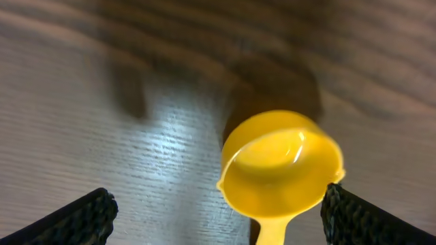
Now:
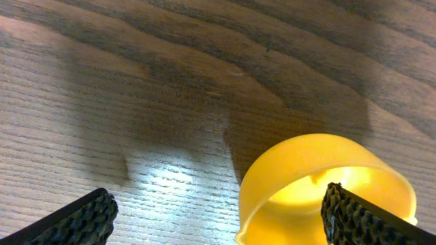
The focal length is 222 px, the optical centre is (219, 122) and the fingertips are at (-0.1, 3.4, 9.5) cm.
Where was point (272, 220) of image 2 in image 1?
[247, 179]
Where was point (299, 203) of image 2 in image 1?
[268, 166]
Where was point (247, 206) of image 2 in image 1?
[225, 159]
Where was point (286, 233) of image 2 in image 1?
[257, 191]
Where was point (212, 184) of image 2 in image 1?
[200, 153]
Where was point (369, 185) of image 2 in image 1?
[316, 150]
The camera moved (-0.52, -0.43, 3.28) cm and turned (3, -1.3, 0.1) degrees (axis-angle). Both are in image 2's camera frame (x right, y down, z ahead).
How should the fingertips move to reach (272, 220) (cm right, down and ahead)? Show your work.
In image 1: (247, 179)
Lens distortion: small
Without the rotation = (247, 179) rotated by (-3, 1.3, -0.1) degrees = (253, 192)
Disparity in y = 192 - 220 = -28 px
Pixels from centre = 192 - 122 = 70 px
Depth = (focal length * move down - pixels from centre * move ahead) / disparity = (222 * (-0.43) - 70 * 3.28) / (-28) = (-95.46 - 229.6) / (-28) = -325.06 / (-28) = 11.6 cm
Right of the camera = (x - centre x) * depth / focal length = (272 - 219) * 11.6 / 222 = 2.8 cm
Down from the camera = (y - centre y) * depth / focal length = (220 - 122) * 11.6 / 222 = 5.1 cm
From the fingertips = (right, down, depth) - fingertips = (2.8, 5.1, 11.6) - (-0.1, 3.4, 9.5) = (2.9, 1.7, 2.1) cm
Between the fingers? no
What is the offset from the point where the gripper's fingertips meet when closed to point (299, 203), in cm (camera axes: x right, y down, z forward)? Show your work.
In image 1: (268, 166)
Lens distortion: small
Without the rotation = (268, 166) rotated by (-3, 1.3, -0.1) degrees = (274, 178)
Disparity in x = 274 - 299 = -25 px
Pixels from centre = 274 - 219 = 55 px
Depth = (focal length * move right - pixels from centre * move ahead) / disparity = (222 * (-0.52) - 55 * 3.28) / (-25) = (-115.44 - 180.4) / (-25) = -295.84 / (-25) = 11.8 cm
Right of the camera = (x - centre x) * depth / focal length = (299 - 219) * 11.8 / 222 = 4.3 cm
Down from the camera = (y - centre y) * depth / focal length = (203 - 122) * 11.8 / 222 = 4.3 cm
From the fingertips = (right, down, depth) - fingertips = (4.3, 4.3, 11.8) - (-0.1, 3.4, 9.5) = (4.4, 0.9, 2.3) cm
Between the fingers? no
